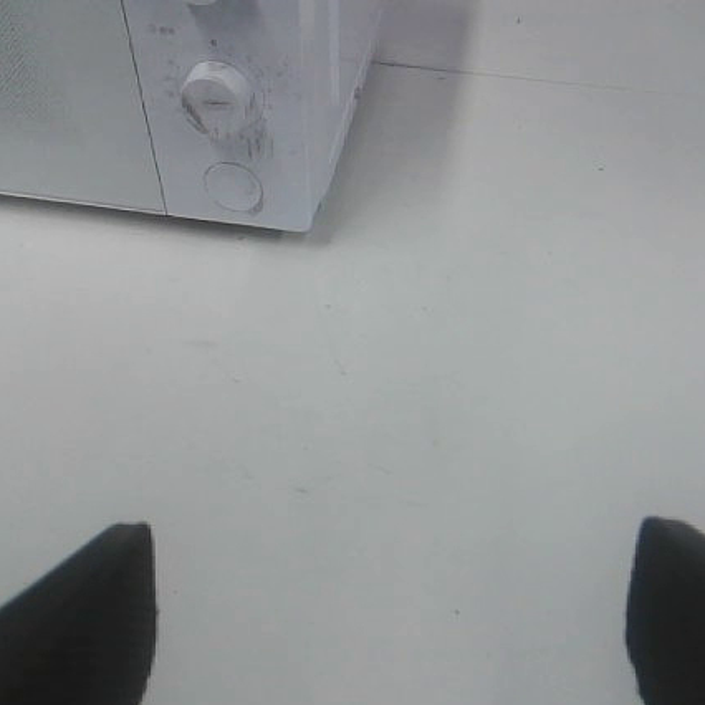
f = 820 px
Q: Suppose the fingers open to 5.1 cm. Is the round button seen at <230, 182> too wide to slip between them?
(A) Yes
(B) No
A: B
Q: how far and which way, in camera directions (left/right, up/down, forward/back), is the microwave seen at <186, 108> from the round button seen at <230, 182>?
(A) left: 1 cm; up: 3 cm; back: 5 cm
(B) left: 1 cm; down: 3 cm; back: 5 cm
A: A
